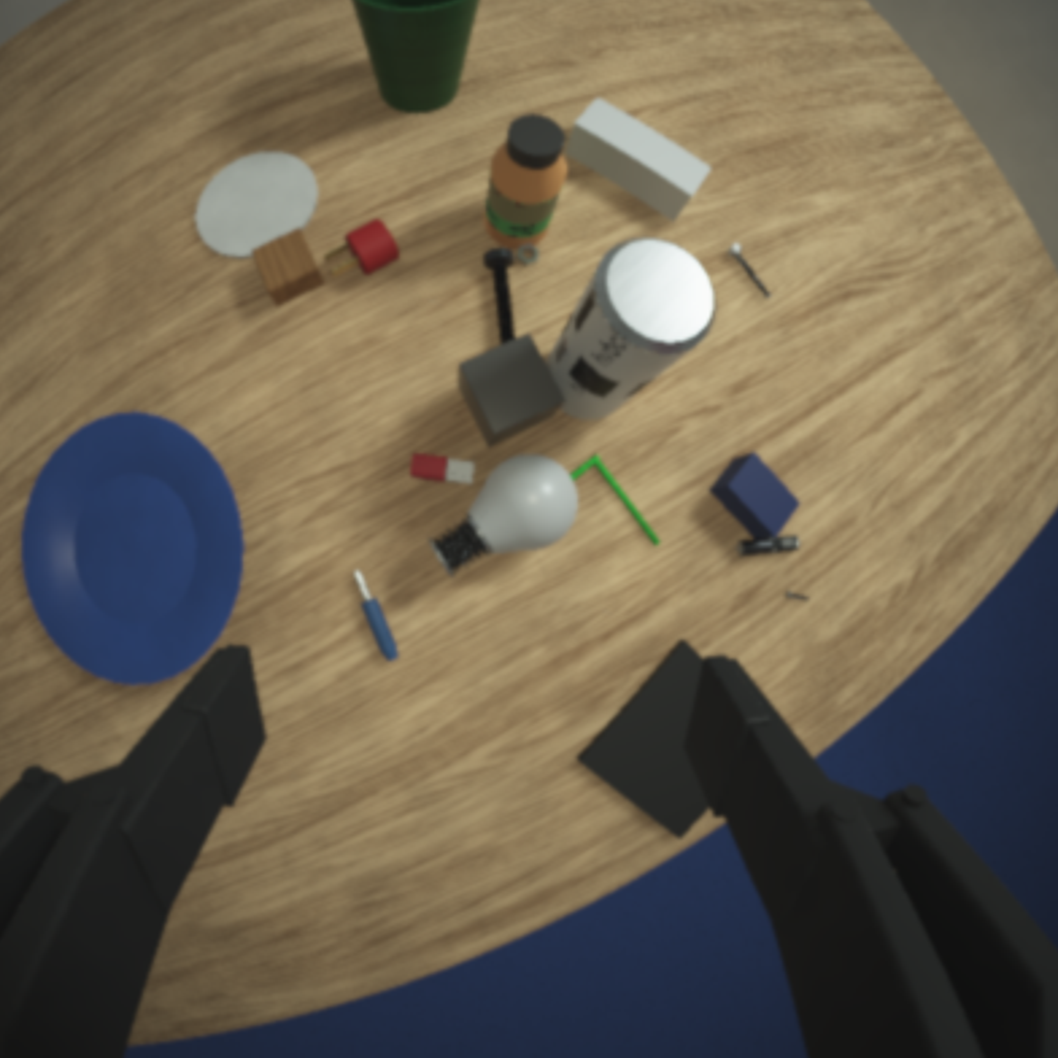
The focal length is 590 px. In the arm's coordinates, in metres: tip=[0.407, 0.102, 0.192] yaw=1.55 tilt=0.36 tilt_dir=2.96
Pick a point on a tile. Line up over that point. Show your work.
Tile: at (654, 746)
Going straight down, the gripper lands at: (456, 608)
Offset right in the image ≈ 0.123 m
Offset up in the image ≈ -0.085 m
Image right, in the arm's axes = (cos(yaw), sin(yaw)) = (cos(1.55), sin(1.55)) = (0.021, 1.000)
Image up, in the arm's axes = (-sin(yaw), cos(yaw)) = (-1.000, 0.021)
Move = offset right · image right + offset up · image up = 0.123 · (0.021, 1.000) + (-0.085) · (-1.000, 0.021) = (0.088, 0.121) m
Target = tip + move = (0.407, 0.102) + (0.088, 0.121) = (0.495, 0.223) m
Length of the move = √(0.088² + 0.121²) = 0.150 m
Lined up to begin with (within 0.02 m)? 0.150 ≥ 0.02, so no
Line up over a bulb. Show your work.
Bulb: at (514, 514)
Going straight down, the gripper lands at: (456, 608)
Offset right in the image ≈ 0.027 m
Offset up in the image ≈ 0.053 m
Image right, in the arm's axes = (cos(yaw), sin(yaw)) = (cos(1.55), sin(1.55)) = (0.021, 1.000)
Image up, in the arm's axes = (-sin(yaw), cos(yaw)) = (-1.000, 0.021)
Move = offset right · image right + offset up · image up = 0.027 · (0.021, 1.000) + 0.053 · (-1.000, 0.021) = (-0.052, 0.028) m
Target = tip + move = (0.407, 0.102) + (-0.052, 0.028) = (0.355, 0.130) m
Length of the move = √((-0.052)² + 0.028²) = 0.059 m
Lined up to begin with (within 0.02 m)? 0.059 ≥ 0.02, so no
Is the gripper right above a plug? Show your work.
Plug: at (376, 622)
Going straight down, the gripper lands at: (456, 608)
Offset right in the image ≈ -0.044 m
Offset up in the image ≈ -0.008 m
Image right, in the arm's axes = (cos(yaw), sin(yaw)) = (cos(1.55), sin(1.55)) = (0.021, 1.000)
Image up, in the arm's axes = (-sin(yaw), cos(yaw)) = (-1.000, 0.021)
Move = offset right · image right + offset up · image up = -0.044 · (0.021, 1.000) + (-0.008) · (-1.000, 0.021) = (0.007, -0.044) m
Target = tip + move = (0.407, 0.102) + (0.007, -0.044) = (0.414, 0.058) m
Length of the move = √(0.007² + (-0.044)²) = 0.045 m
Lined up (within 0.02 m)? 0.045 ≥ 0.02, so no
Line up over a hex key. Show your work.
Hex key: at (619, 492)
Going straight down, the gripper lands at: (456, 608)
Offset right in the image ≈ 0.095 m
Offset up in the image ≈ 0.069 m
Image right, in the arm's axes = (cos(yaw), sin(yaw)) = (cos(1.55), sin(1.55)) = (0.021, 1.000)
Image up, in the arm's axes = (-sin(yaw), cos(yaw)) = (-1.000, 0.021)
Move = offset right · image right + offset up · image up = 0.095 · (0.021, 1.000) + 0.069 · (-1.000, 0.021) = (-0.067, 0.096) m
Target = tip + move = (0.407, 0.102) + (-0.067, 0.096) = (0.340, 0.198) m
Length of the move = √((-0.067)² + 0.096²) = 0.117 m
Lined up to begin with (within 0.02 m)? 0.117 ≥ 0.02, so no
